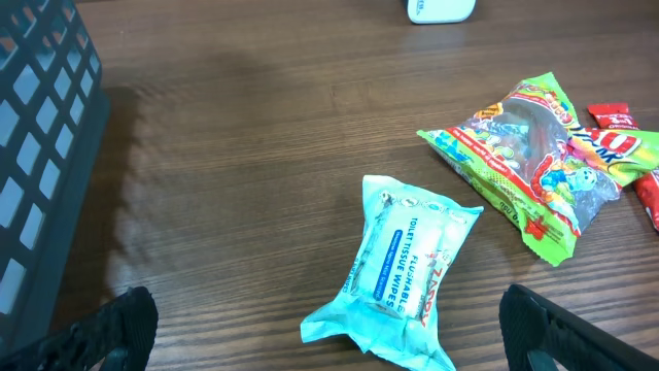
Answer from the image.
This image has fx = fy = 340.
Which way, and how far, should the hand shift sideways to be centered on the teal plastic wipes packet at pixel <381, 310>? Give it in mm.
Roughly 27 millimetres to the right for the teal plastic wipes packet at pixel <381, 310>.
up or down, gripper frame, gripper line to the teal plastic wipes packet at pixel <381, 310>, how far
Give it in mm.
Moving 61 millimetres down aligns it.
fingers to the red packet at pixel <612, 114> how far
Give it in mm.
The gap is 362 millimetres.
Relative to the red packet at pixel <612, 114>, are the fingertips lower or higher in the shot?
The fingertips are lower in the shot.
